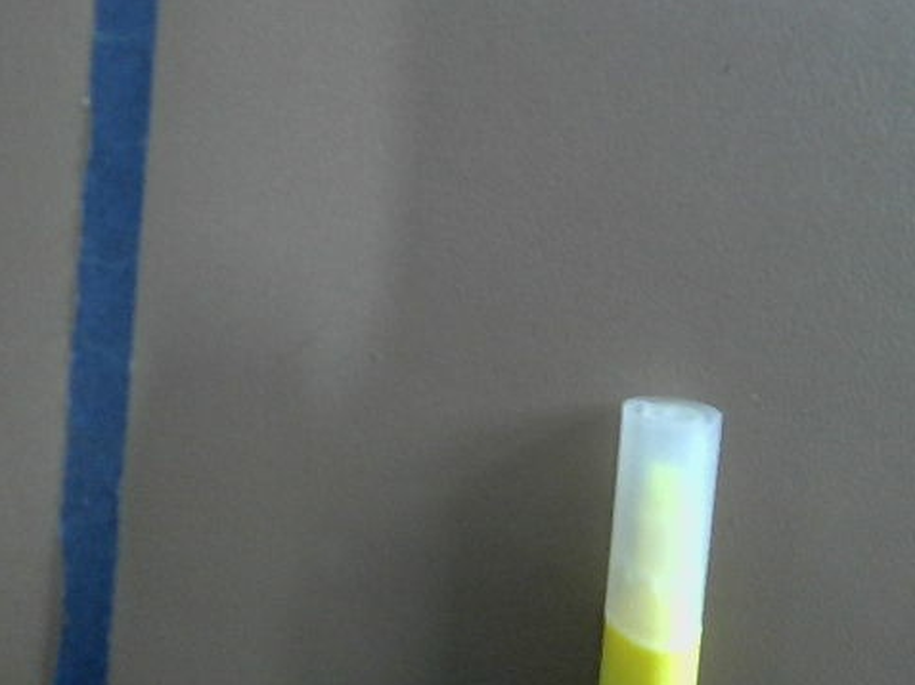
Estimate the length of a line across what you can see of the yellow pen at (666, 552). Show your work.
True size: about 1.6 cm
Endpoints: (610, 547), (709, 556)
Size in the image = sqrt((709 - 610)^2 + (556 - 547)^2) = 99 px
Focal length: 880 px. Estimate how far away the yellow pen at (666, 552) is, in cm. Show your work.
Depth = focal length * true size / size in the image = 880 * 1.6 / 99 = 14.2 cm
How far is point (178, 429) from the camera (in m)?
0.148
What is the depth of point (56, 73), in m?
0.142
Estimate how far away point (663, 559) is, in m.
0.139
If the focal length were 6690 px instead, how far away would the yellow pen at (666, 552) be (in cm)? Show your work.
Depth = focal length * true size / size in the image = 6690 * 1.6 / 99 = 108.1 cm
